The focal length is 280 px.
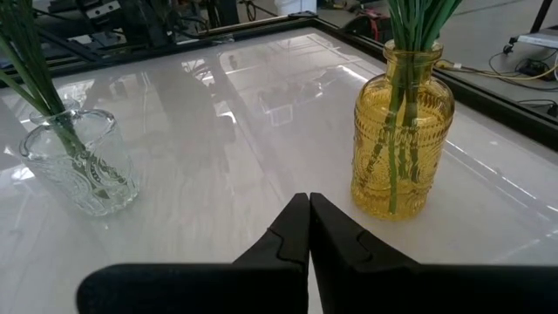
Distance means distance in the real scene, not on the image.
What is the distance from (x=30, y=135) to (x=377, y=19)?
2776mm

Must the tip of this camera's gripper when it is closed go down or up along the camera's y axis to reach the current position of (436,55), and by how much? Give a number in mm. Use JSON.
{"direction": "up", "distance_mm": 79}

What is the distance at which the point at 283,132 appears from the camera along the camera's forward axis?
34.4 centimetres

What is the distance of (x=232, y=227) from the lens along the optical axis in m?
0.237

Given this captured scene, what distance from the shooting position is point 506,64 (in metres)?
2.446

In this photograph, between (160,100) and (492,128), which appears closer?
(492,128)

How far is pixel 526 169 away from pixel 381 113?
0.177 metres

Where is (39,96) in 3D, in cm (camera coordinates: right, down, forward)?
(-17.9, -4.6, 20.5)

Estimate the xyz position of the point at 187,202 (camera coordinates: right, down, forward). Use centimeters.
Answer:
(-9.0, 4.2, 26.4)

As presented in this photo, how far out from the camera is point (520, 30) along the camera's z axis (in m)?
2.948

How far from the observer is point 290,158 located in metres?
0.302

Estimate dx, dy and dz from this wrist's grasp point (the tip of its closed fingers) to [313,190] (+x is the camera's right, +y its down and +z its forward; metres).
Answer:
(0.018, 0.011, 0.153)

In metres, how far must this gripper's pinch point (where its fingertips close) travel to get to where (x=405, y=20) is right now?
0.124

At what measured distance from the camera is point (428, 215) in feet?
0.750

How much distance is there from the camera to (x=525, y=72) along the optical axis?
230.0 centimetres

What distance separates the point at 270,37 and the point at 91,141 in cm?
53.4

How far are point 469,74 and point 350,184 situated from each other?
2741mm

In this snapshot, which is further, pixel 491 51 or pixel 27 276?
pixel 491 51

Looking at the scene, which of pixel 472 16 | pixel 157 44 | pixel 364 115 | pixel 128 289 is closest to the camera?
pixel 128 289

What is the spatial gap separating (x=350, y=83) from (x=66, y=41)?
577mm

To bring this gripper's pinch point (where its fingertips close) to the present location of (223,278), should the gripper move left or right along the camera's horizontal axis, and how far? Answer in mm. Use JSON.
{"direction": "left", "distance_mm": 18}

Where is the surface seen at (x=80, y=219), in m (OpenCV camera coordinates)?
(-0.189, 0.057, 0.259)

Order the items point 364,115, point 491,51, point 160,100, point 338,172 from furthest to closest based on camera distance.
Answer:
point 491,51 → point 160,100 → point 338,172 → point 364,115

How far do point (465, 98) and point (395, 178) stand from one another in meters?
0.232

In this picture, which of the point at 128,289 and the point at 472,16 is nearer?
the point at 128,289

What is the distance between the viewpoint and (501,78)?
7.193 feet

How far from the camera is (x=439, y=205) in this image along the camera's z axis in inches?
9.25
